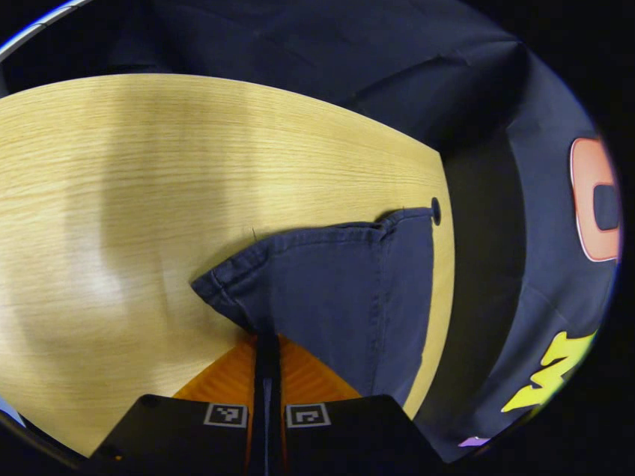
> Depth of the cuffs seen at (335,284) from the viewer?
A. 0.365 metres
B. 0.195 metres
B
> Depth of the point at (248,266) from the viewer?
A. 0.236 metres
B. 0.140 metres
B
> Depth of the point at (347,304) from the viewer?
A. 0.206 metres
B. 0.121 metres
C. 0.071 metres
A
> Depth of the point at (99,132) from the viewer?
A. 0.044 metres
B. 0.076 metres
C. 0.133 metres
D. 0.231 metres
B
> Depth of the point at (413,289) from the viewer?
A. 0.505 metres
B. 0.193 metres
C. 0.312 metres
C
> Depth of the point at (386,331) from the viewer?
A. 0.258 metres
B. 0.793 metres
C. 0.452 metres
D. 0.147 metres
A
